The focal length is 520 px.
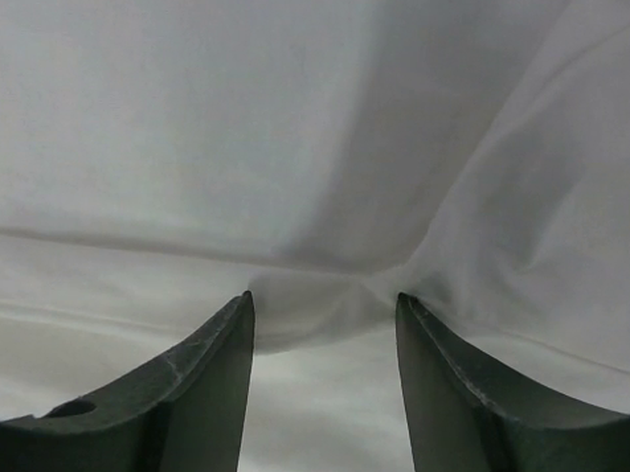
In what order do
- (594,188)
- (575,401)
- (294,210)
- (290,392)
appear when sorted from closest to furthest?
(575,401) < (594,188) < (294,210) < (290,392)

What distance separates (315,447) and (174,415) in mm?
127

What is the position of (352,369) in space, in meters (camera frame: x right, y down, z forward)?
(0.012, 0.044, 0.168)

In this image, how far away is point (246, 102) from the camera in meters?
0.14

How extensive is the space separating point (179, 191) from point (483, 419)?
111 mm

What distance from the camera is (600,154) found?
0.12 meters

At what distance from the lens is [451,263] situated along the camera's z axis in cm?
14.3

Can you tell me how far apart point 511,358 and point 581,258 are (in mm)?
38

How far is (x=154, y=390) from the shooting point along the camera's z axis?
8.4 cm

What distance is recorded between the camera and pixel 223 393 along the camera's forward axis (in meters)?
0.11

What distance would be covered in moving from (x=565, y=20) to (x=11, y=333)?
0.681 feet

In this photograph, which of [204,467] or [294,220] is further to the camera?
[294,220]

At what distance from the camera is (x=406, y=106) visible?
0.413 ft

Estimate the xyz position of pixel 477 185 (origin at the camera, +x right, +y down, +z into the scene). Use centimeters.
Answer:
(4.1, -1.3, 13.1)

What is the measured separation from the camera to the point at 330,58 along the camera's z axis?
0.12 metres

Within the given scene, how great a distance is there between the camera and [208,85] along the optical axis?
13.5cm

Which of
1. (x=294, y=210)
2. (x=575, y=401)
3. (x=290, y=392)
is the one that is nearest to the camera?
(x=575, y=401)

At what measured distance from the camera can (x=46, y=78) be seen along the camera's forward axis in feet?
0.47

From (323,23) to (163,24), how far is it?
0.134ft

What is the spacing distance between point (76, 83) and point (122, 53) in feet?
0.06

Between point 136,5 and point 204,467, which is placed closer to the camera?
point 204,467

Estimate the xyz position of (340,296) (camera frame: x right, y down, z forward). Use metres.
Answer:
(0.008, 0.018, 0.156)

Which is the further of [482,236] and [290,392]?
[290,392]
